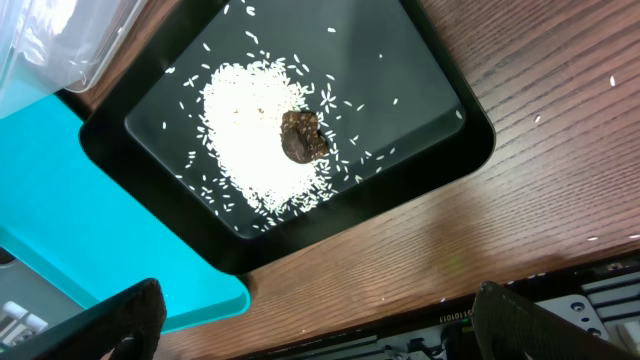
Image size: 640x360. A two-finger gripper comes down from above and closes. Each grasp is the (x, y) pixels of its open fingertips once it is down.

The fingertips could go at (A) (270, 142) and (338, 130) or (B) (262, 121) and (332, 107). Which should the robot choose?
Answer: A

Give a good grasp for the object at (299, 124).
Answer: [[274, 142], [333, 129]]

